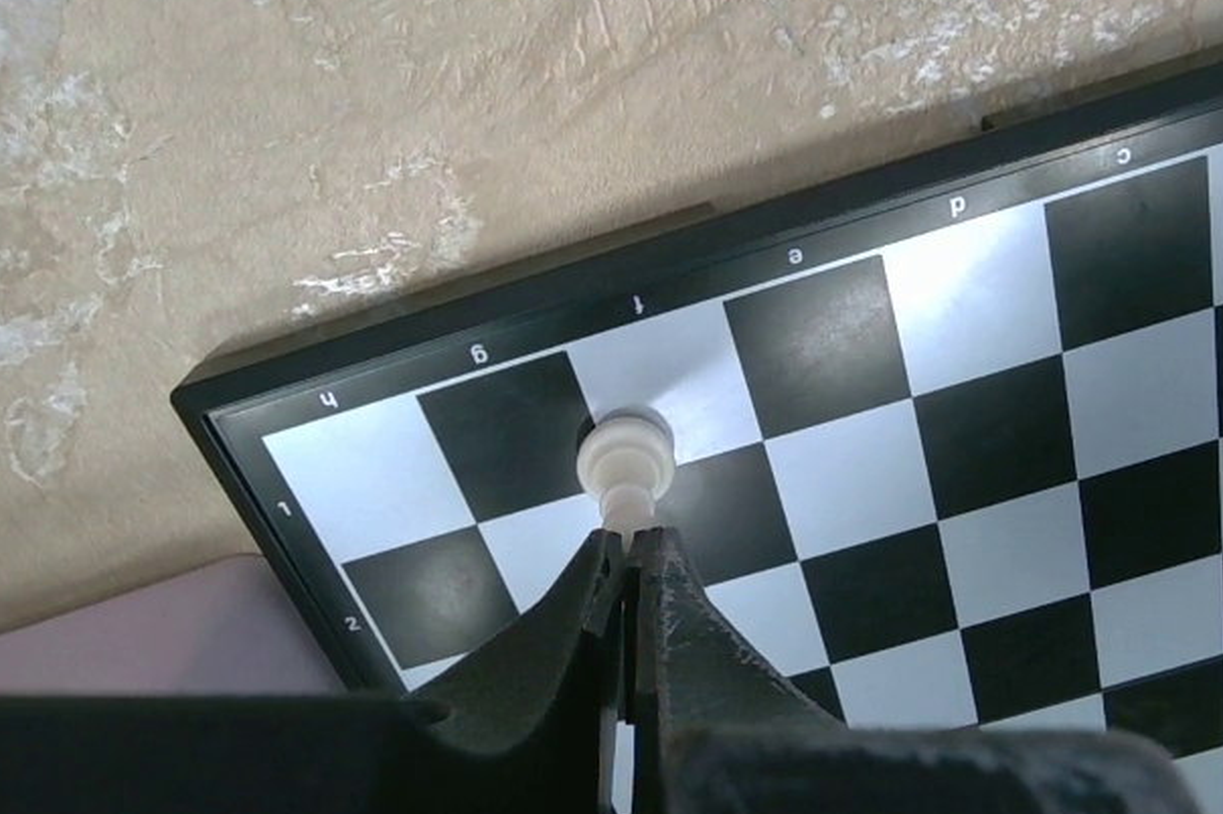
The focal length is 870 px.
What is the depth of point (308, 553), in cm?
18.6
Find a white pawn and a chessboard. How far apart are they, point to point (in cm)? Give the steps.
White pawn: pixel (628, 446), depth ≈ 17.2 cm
Chessboard: pixel (1082, 385), depth ≈ 18.0 cm
Offset across the image ≈ 9.4 cm
Depth offset = 18.0 − 17.2 = 0.8 cm
Distance = √(offset across the image² + depth offset²) = √(9.4² + 0.8²) = 9.4 cm
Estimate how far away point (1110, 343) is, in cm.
17.6
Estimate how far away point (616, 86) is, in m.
0.17
